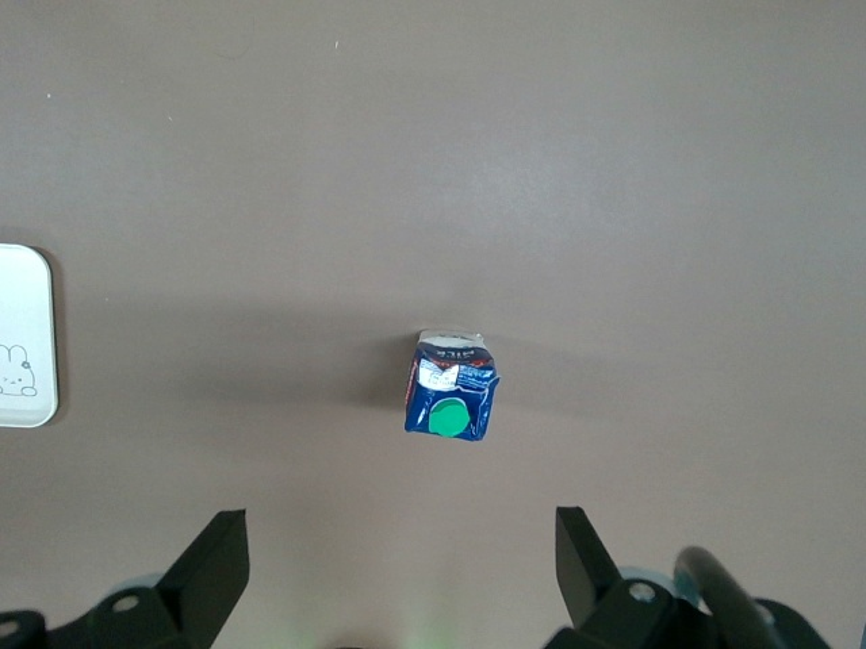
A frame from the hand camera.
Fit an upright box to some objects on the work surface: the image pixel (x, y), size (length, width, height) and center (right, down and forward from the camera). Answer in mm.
1. blue small box: [453, 379]; [71, 70, 201]; [15, 46, 528] mm

